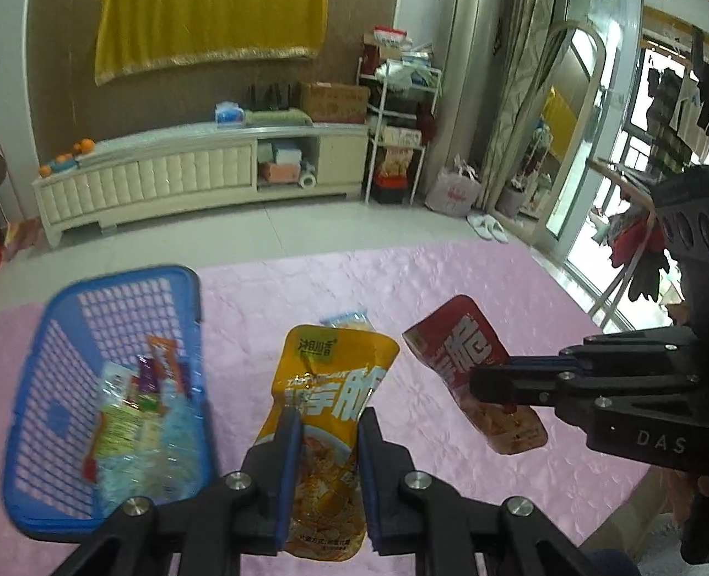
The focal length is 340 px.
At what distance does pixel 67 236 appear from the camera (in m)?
1.256

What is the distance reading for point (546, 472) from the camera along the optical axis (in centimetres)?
31.6

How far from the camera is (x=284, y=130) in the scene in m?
1.429

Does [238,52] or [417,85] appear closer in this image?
[238,52]

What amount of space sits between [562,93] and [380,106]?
2.180 m

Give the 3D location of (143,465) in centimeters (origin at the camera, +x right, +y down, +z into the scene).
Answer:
(-17.4, 14.4, 21.1)

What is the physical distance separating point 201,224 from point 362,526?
1.551 m

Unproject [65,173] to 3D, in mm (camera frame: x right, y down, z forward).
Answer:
(-1258, -573, 1035)

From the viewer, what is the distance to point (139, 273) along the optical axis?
292 mm

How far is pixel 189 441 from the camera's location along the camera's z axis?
0.209 metres

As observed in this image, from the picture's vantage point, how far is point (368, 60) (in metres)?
1.548

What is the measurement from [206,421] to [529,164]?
2.762 metres

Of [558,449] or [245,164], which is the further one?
[245,164]

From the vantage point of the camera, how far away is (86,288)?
27.1cm

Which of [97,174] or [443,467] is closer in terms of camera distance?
[443,467]

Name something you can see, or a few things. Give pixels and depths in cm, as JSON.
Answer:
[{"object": "red packet", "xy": [458, 349], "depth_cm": 17.3}, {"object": "yellow snack pouch", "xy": [329, 382], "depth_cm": 12.1}, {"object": "blue basket", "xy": [44, 376], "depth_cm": 20.2}, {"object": "white low cabinet", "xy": [188, 178], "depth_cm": 137.6}]

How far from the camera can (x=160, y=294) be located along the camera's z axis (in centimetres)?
31.2

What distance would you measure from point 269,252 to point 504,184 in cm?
155.4
